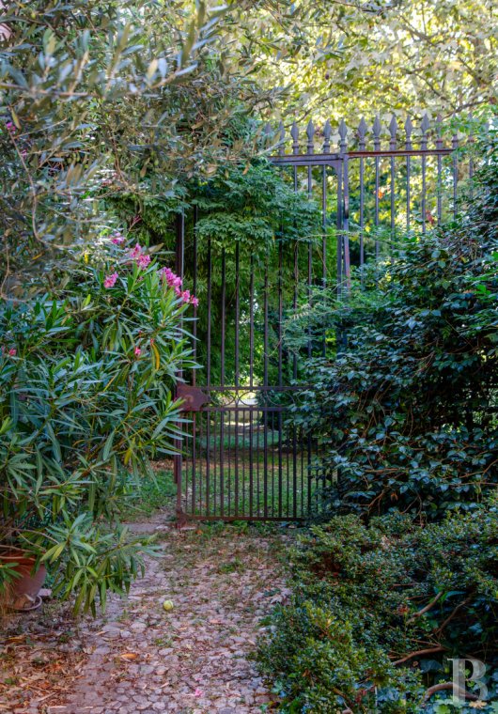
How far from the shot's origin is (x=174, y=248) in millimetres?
5949

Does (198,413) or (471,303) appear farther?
(198,413)

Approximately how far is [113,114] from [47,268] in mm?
1162

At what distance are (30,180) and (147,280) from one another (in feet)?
4.58

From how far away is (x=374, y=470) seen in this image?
3865 mm

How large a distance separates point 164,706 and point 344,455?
7.39ft

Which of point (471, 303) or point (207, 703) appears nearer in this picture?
point (207, 703)

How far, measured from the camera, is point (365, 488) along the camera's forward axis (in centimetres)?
393

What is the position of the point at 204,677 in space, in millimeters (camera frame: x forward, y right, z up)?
(2824, -214, -1540)

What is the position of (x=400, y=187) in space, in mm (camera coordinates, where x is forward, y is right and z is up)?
(11258, 2903, 3244)

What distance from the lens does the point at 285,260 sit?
5.84 meters

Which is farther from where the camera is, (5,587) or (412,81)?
(412,81)

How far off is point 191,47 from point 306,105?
8359 mm

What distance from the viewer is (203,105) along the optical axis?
3.03 m

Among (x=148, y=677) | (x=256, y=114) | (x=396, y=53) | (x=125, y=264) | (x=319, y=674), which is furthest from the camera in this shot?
(x=396, y=53)

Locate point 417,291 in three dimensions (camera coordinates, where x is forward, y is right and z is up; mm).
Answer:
(4109, 1178, 456)

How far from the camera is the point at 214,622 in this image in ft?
11.4

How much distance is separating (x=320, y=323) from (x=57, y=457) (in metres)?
2.85

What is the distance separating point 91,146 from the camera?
281cm

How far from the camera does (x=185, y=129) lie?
136 inches

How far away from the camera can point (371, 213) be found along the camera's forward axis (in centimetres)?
1202

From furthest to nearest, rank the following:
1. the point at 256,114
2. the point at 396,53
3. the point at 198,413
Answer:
1. the point at 396,53
2. the point at 198,413
3. the point at 256,114

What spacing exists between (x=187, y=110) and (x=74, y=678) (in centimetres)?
284
